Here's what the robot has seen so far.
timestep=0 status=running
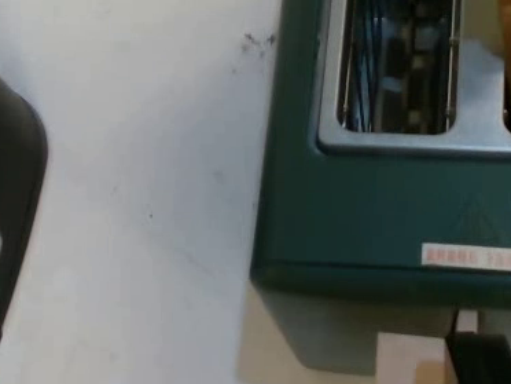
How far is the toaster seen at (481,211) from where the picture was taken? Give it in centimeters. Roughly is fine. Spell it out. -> Twenty-two centimetres.
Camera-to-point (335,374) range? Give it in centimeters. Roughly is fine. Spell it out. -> Thirty-seven centimetres.
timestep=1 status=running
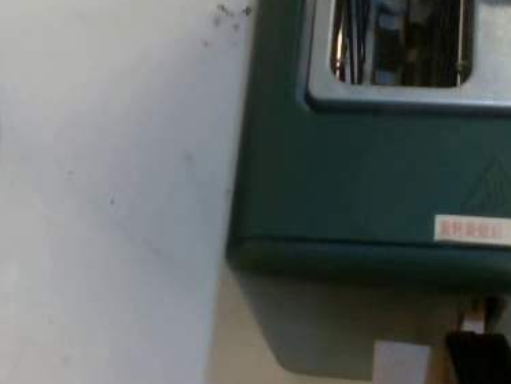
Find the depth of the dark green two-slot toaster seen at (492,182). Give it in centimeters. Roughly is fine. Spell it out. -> Nineteen centimetres.
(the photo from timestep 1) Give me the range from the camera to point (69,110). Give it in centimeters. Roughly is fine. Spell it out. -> Forty centimetres.
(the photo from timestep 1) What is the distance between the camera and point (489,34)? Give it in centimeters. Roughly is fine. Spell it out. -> Twenty centimetres.
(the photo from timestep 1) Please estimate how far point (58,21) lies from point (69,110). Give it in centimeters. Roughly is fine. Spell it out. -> Five centimetres.
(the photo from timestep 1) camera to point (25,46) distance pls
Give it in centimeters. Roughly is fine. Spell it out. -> Forty-one centimetres.
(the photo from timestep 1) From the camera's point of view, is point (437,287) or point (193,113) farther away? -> Point (193,113).
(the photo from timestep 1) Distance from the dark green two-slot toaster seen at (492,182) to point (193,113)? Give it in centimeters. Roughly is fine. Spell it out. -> Twenty-two centimetres.
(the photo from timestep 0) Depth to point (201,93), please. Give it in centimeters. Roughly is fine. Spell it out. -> Forty-four centimetres.
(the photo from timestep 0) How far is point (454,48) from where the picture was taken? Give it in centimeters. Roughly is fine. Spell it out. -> Twenty-five centimetres.
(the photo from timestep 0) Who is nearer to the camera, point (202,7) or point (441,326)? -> Point (441,326).
